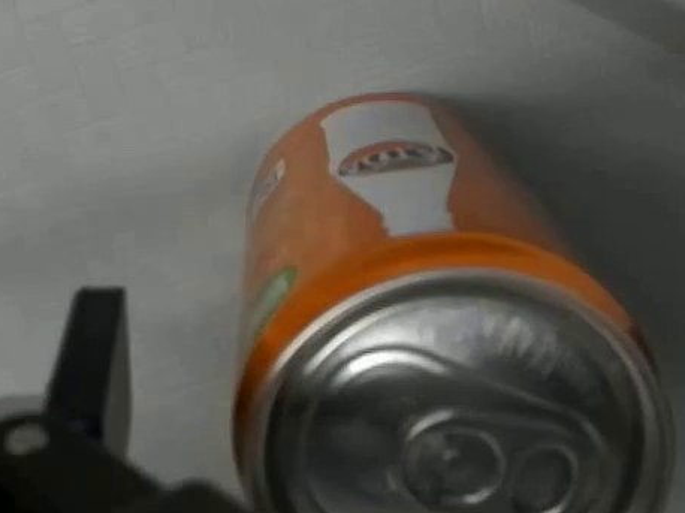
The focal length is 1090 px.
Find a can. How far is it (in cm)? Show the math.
Location: (449, 407)
Opposite edges: (244, 339), (631, 320)
Apparent size = sqrt((631 - 244)^2 + (339 - 320)^2) = 387 px
Real size ≈ 4.8 cm
Distance from the camera = focal length * real size / apparent size = 1090 * 4.8 / 387 = 13.5 cm
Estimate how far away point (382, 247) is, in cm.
14.0
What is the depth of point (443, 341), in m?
0.133
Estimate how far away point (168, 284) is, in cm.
24.5
